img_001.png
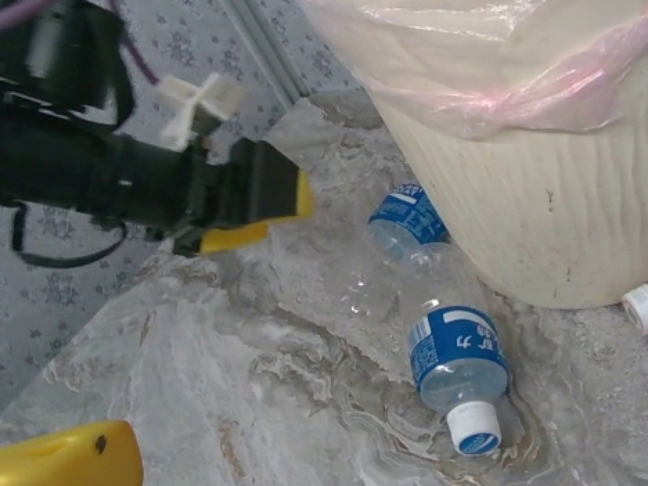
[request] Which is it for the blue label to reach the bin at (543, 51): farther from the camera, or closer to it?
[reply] closer
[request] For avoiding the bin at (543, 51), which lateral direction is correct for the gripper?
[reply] left
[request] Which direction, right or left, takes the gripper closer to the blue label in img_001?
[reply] right
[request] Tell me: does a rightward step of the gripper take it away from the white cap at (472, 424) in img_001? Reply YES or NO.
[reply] NO
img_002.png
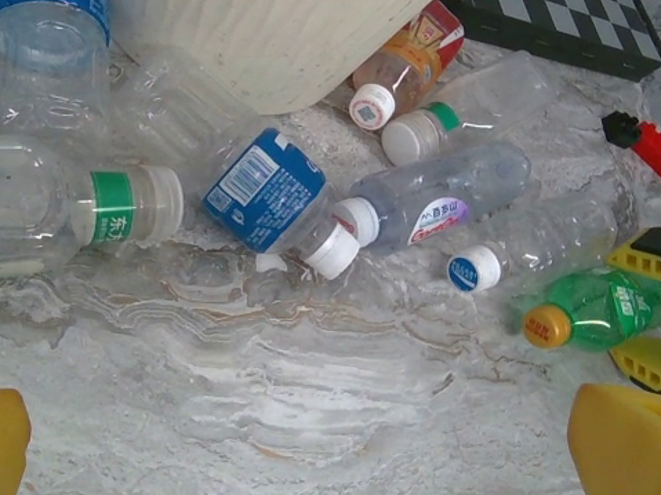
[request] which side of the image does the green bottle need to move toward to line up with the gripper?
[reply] left
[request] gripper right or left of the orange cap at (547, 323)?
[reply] left
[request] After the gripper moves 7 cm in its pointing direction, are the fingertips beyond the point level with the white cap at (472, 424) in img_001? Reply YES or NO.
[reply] NO
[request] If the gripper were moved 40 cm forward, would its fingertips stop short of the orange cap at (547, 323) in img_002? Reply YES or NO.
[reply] NO
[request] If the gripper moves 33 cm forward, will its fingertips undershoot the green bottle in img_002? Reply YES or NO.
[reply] NO
